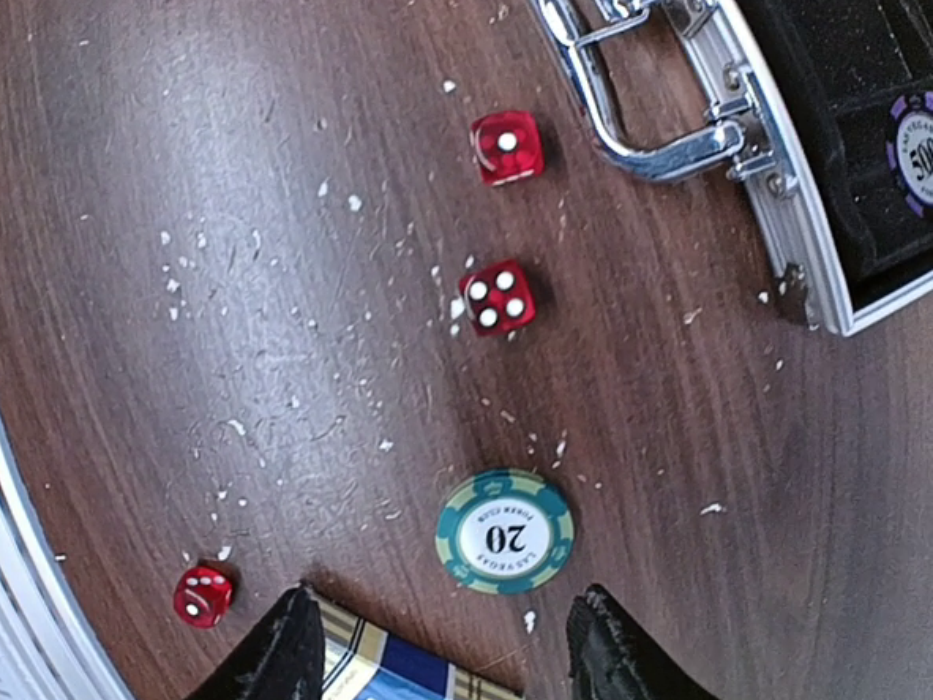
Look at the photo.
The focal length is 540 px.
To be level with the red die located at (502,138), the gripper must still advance 69mm.
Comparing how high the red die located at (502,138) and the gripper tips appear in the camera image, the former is higher.
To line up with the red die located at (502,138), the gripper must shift right.
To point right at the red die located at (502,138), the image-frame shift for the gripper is up.
